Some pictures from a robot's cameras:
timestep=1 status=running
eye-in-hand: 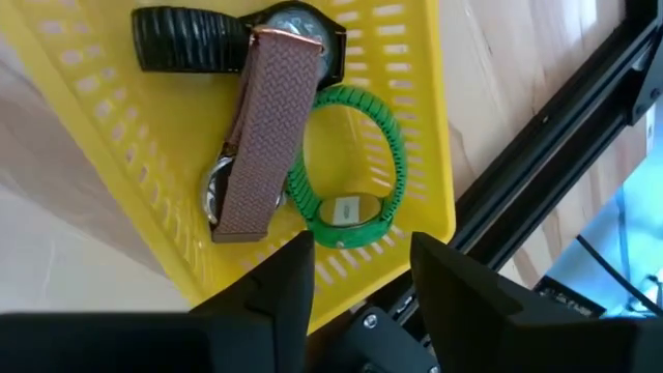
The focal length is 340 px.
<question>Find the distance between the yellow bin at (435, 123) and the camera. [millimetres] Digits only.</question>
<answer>133</answer>
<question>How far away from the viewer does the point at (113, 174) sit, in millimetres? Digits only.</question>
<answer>87</answer>
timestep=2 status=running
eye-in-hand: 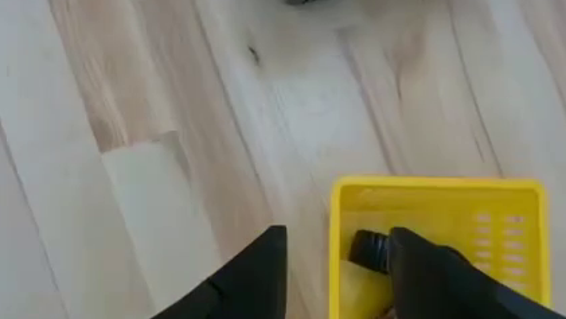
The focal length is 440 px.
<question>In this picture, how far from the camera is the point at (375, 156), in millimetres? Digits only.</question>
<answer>268</answer>
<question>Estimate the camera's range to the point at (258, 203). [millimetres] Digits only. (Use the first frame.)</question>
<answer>141</answer>
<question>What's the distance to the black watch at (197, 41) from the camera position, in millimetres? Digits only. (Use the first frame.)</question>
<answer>103</answer>
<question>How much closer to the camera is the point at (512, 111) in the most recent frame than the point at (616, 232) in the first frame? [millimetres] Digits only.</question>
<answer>2298</answer>
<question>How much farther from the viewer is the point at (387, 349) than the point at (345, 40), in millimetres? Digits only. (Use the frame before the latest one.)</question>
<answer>85</answer>
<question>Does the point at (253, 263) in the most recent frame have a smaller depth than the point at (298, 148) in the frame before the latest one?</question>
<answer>Yep.</answer>
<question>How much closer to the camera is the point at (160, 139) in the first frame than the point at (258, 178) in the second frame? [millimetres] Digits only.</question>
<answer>120</answer>
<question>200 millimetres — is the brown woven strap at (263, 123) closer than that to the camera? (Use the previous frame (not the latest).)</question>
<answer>Yep.</answer>
